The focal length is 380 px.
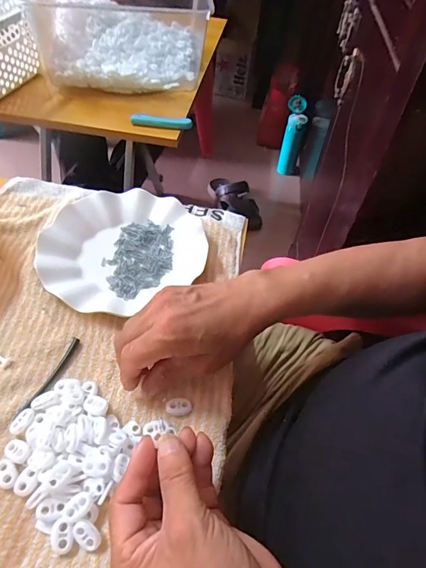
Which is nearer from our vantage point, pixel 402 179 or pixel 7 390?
pixel 7 390

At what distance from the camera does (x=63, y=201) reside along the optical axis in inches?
19.63

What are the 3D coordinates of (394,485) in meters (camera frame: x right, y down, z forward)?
(0.116, 0.129, 0.246)

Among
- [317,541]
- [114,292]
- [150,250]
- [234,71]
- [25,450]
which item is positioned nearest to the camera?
[317,541]

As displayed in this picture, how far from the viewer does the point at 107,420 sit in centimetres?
32.2

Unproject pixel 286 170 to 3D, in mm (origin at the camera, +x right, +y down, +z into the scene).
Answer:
(277, -429, 1447)

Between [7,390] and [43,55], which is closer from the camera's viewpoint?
[7,390]

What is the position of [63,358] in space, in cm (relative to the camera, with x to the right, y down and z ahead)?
(-14.0, 7.0, 36.1)

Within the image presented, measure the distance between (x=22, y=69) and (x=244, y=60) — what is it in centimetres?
124.8

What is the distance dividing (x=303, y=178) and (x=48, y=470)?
1362 millimetres

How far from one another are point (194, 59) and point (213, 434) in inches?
28.65

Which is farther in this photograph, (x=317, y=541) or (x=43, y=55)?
(x=43, y=55)

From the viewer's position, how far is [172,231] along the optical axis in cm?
46.6

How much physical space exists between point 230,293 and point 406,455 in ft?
0.562

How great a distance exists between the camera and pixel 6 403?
0.333 metres

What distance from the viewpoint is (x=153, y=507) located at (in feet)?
0.870

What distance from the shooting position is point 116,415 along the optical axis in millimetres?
333

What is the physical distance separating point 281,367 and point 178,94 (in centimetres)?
55.1

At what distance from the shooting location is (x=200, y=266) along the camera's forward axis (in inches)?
16.22

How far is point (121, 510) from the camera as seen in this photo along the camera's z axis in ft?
0.799

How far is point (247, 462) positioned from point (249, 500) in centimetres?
3.4

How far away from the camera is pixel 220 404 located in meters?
0.348

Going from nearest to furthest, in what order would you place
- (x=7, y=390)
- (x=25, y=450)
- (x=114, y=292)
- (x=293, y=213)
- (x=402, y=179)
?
(x=25, y=450)
(x=7, y=390)
(x=114, y=292)
(x=402, y=179)
(x=293, y=213)
